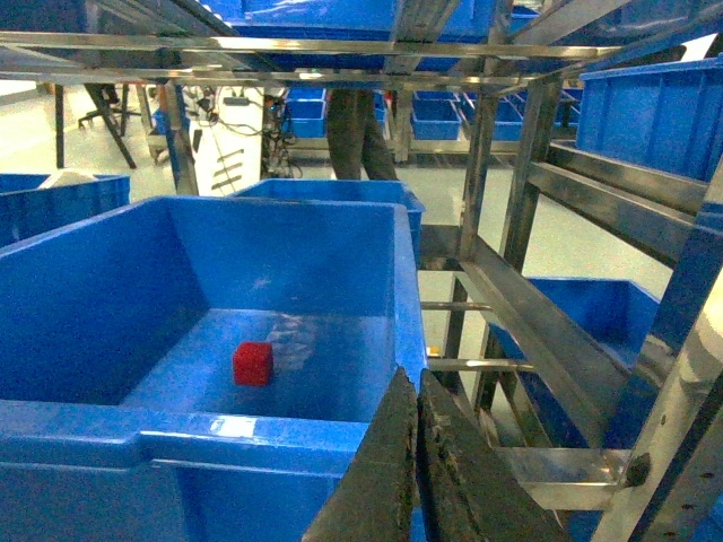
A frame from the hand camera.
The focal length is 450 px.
the block located at (x=252, y=363) lateral position vs fingertips = left by 0.142 m
the block located at (x=252, y=363) depth along approach from the jaw tips = 0.300 m
